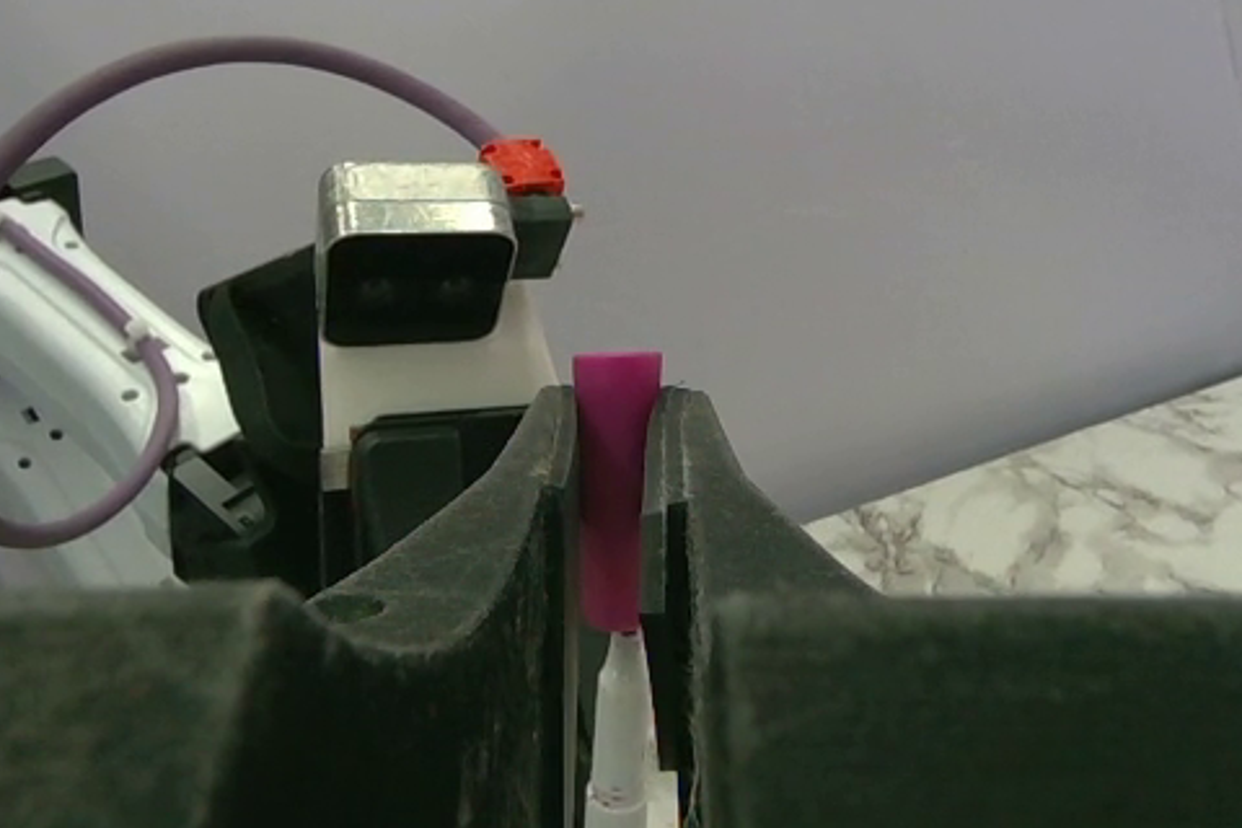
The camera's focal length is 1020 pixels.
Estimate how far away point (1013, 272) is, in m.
0.82
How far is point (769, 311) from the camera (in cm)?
79.2
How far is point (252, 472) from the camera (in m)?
0.34
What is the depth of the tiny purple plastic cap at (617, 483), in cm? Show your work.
True size ≈ 3.9 cm
Edges: (617, 355), (617, 630)
Apparent size = 630 - 355 = 275 px
Distance = focal length · true size / apparent size = 1020 · 3.9 / 275 = 14.5 cm
